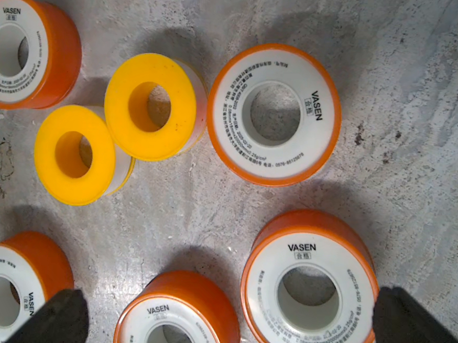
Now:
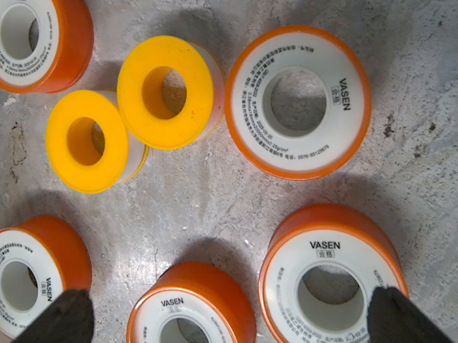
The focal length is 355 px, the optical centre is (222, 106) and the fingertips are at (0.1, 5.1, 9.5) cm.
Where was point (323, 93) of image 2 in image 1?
[297, 105]
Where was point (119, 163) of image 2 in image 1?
[106, 175]
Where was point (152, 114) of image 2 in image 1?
[138, 127]
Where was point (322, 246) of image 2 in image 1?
[299, 249]
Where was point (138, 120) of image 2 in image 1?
[124, 133]
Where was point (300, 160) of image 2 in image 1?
[277, 167]
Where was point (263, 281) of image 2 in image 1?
[245, 285]
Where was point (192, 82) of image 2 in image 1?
[176, 96]
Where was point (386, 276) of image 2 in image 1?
[360, 275]
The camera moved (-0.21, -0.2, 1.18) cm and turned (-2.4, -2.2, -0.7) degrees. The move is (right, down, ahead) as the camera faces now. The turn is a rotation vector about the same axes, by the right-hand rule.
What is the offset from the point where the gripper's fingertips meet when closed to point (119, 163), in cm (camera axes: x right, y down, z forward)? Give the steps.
Same point in image 1: (106, 175)
Lens distortion: small
Without the rotation = (106, 175) rotated by (2.4, 2.2, 0.7) degrees = (121, 158)
Disparity in y = 158 - 163 = -5 px, too small to triangulate
Estimated depth ≈ 20.0 cm
Right of the camera ≈ -5.8 cm
Down from the camera ≈ 3.0 cm
Offset = (right, down, depth) - fingertips = (-5.8, 3.0, 20.0) - (0.1, 5.1, 9.5) = (-5.9, -2.1, 10.5) cm
Is that point where the fingertips would close? no
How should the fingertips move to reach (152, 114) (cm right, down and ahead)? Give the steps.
Same point in image 1: (138, 127)
Lens distortion: small
Without the rotation = (138, 127) rotated by (2.4, 2.2, 0.7) degrees = (152, 111)
Disparity in y = 111 - 114 = -3 px, too small to triangulate
Estimated depth ≈ 19.3 cm
Right of the camera = (x - centre x) × depth / focal length = (152 - 222) × 19.3 / 355 = -3.8 cm
Down from the camera = (y - centre y) × depth / focal length = (114 - 106) × 19.3 / 355 = 0.4 cm
Offset = (right, down, depth) - fingertips = (-3.8, 0.4, 19.3) - (0.1, 5.1, 9.5) = (-3.9, -4.7, 9.8) cm
Is that point where the fingertips would close? no
